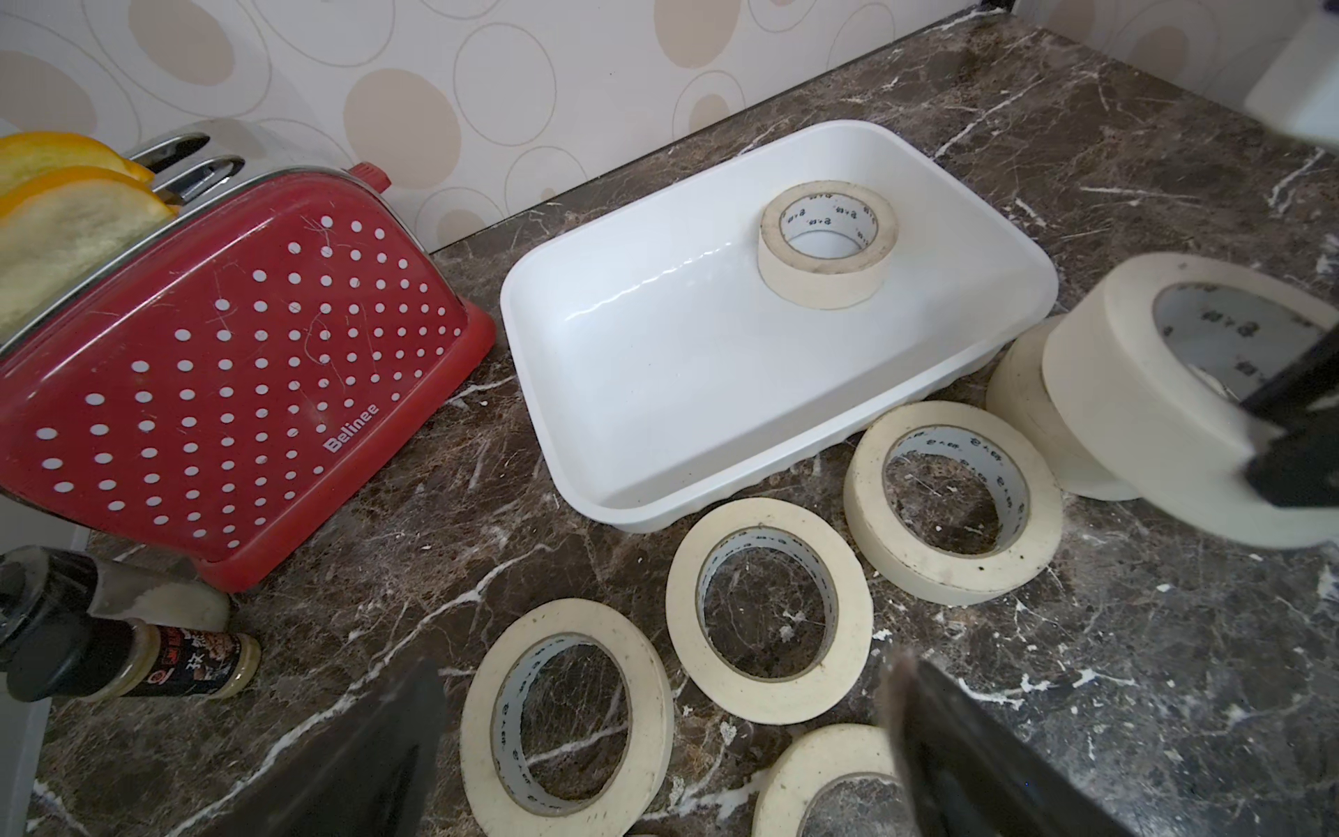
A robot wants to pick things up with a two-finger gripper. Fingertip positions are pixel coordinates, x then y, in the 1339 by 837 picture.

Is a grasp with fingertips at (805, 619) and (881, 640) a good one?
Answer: Yes

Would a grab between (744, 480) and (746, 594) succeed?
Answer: No

